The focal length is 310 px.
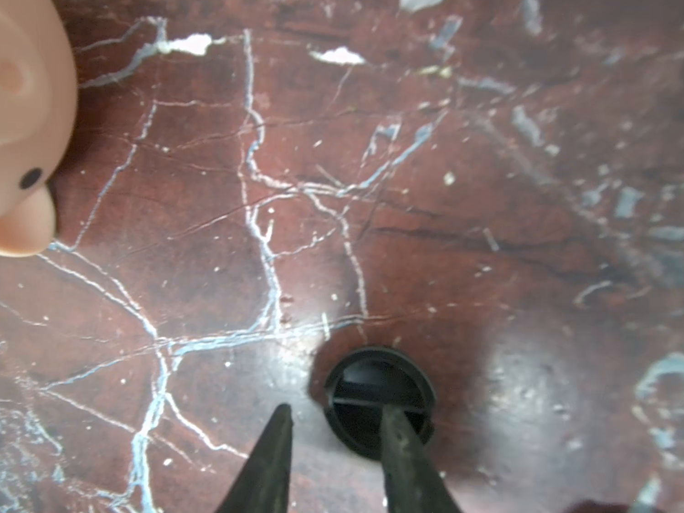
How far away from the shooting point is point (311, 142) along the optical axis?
97 mm

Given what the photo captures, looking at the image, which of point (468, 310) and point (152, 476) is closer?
point (468, 310)

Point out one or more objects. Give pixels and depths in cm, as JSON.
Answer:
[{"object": "black plug", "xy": [378, 379], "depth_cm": 10.2}]

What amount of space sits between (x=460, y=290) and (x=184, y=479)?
0.13 metres

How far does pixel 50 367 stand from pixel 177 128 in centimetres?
11.9

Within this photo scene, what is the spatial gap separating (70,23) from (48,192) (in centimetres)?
6.1

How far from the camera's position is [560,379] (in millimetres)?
92

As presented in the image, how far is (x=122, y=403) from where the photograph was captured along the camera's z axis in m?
0.13

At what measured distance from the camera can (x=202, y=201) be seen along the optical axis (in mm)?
108

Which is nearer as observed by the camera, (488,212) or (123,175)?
(488,212)

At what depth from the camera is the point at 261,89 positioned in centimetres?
9.8

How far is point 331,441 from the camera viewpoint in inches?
4.37

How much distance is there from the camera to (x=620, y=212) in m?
0.08

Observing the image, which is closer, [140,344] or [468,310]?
[468,310]

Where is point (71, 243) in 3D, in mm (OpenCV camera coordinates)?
(-112, -5, 124)

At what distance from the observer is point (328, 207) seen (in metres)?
0.10

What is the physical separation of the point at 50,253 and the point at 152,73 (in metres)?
0.09

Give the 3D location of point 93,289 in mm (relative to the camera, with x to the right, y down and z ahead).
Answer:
(-103, 13, 125)
